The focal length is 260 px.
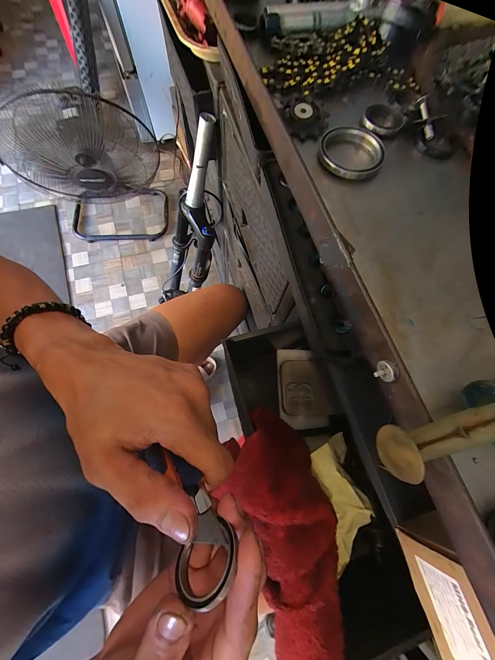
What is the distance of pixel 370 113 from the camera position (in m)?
0.218

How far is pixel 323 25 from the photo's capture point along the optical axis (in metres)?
0.246

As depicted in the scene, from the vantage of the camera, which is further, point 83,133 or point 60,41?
point 60,41

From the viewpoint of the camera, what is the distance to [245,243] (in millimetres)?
513

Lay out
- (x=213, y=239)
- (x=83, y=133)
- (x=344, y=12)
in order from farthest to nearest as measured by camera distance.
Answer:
1. (x=83, y=133)
2. (x=213, y=239)
3. (x=344, y=12)

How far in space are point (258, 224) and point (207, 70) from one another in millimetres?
306

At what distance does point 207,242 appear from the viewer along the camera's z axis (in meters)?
0.616

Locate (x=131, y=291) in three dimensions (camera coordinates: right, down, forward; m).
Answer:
(-0.513, -0.172, 1.135)

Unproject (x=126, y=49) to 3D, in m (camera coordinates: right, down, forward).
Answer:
(-0.480, -1.108, 1.015)

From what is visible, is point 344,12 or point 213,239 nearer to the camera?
point 344,12

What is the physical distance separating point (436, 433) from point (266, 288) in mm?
354

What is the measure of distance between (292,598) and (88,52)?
1.522m

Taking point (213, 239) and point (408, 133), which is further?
point (213, 239)

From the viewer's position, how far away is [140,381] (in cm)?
17.5

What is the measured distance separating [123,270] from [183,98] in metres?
0.810

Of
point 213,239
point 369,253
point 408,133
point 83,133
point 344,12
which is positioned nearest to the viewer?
point 369,253

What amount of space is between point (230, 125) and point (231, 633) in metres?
0.563

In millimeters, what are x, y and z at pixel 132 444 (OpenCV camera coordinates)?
(-69, 69, 154)

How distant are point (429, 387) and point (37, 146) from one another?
1.362 metres

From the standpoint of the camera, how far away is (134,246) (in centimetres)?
120.4

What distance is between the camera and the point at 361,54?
22.3 centimetres

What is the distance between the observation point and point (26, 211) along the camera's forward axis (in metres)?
1.197

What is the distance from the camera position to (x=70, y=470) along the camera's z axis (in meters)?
0.267
